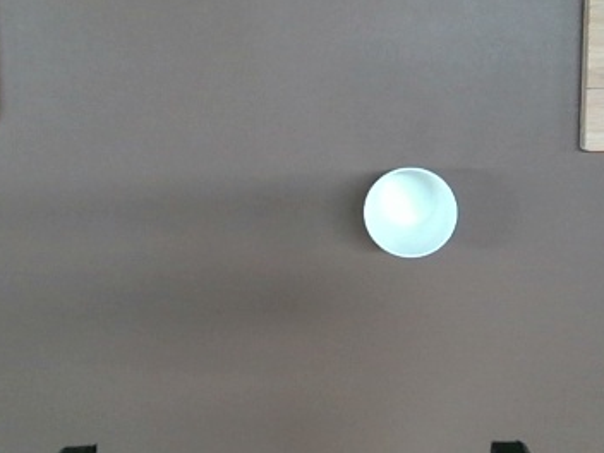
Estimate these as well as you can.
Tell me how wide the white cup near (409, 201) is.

0.081 m

